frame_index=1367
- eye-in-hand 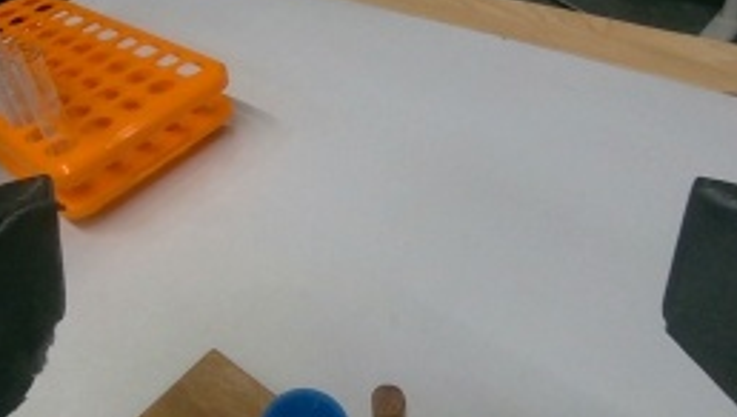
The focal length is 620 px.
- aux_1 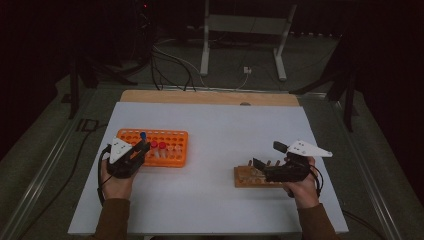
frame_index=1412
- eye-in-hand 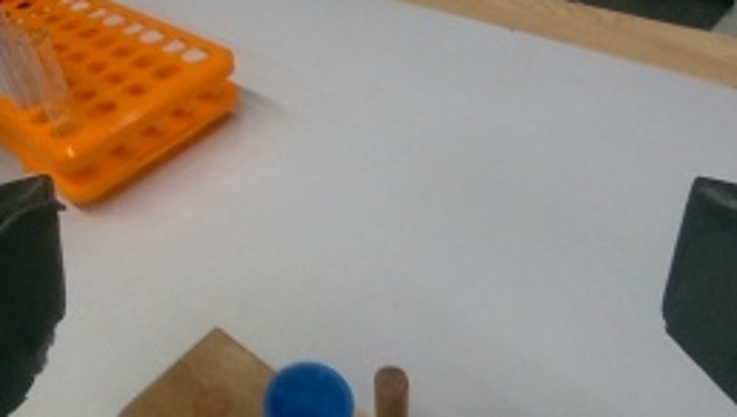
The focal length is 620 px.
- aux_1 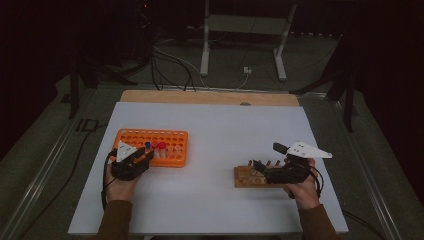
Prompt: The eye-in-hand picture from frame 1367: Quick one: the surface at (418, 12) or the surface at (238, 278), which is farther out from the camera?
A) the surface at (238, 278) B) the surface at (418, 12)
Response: B) the surface at (418, 12)

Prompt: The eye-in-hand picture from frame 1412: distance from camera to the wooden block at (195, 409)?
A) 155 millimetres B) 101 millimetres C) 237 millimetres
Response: A) 155 millimetres

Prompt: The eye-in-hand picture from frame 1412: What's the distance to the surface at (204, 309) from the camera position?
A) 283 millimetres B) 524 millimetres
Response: A) 283 millimetres

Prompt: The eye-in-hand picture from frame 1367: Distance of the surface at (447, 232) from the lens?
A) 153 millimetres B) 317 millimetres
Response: B) 317 millimetres

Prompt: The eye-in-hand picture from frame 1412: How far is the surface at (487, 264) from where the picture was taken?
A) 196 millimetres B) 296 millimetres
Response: B) 296 millimetres

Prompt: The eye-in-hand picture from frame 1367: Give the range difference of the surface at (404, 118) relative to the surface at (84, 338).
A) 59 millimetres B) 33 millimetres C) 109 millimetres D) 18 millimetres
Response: C) 109 millimetres

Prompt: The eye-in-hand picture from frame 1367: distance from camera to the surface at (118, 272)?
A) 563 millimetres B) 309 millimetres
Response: B) 309 millimetres

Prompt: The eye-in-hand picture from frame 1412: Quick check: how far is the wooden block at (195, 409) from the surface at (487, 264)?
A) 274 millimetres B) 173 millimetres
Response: B) 173 millimetres

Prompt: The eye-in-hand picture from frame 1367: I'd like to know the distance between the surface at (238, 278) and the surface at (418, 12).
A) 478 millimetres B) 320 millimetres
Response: B) 320 millimetres

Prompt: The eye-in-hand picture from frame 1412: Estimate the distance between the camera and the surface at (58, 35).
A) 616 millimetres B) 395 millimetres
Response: B) 395 millimetres

